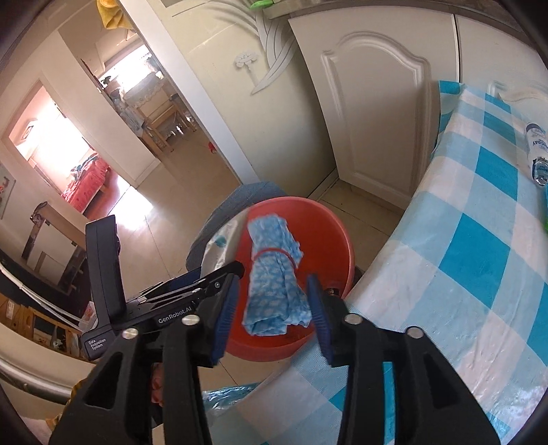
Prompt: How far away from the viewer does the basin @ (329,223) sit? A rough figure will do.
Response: About 27 cm.

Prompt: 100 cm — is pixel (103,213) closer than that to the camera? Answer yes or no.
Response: No.

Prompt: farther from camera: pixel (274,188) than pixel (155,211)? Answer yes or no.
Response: No.

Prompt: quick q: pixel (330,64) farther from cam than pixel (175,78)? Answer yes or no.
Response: Yes.

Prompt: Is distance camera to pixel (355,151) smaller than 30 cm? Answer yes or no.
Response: No.

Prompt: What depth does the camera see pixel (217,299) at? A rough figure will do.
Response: About 9 cm.

